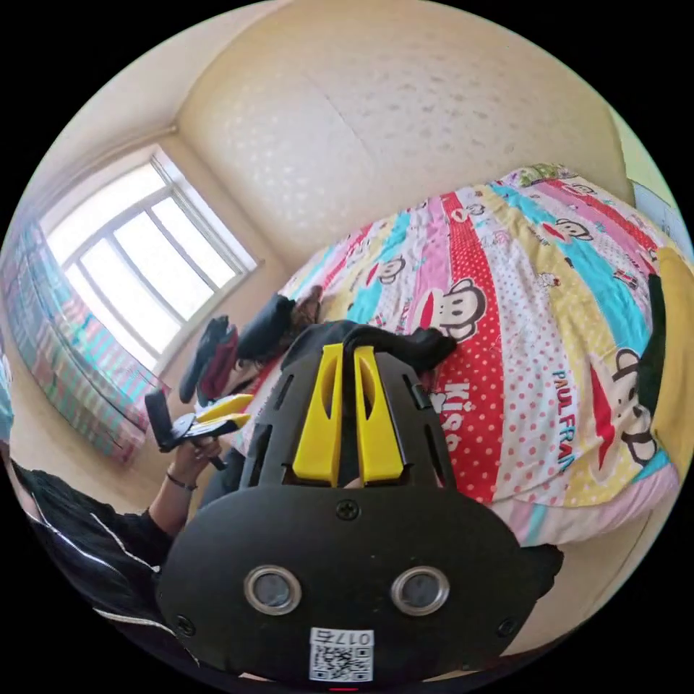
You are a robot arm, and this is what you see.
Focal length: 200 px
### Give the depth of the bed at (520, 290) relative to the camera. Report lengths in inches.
14.3

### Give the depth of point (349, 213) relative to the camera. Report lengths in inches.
63.1

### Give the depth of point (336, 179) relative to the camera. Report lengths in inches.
54.1

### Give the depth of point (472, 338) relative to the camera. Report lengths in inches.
14.9

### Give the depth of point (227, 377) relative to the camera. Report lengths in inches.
31.8

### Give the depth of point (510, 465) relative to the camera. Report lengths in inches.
7.6

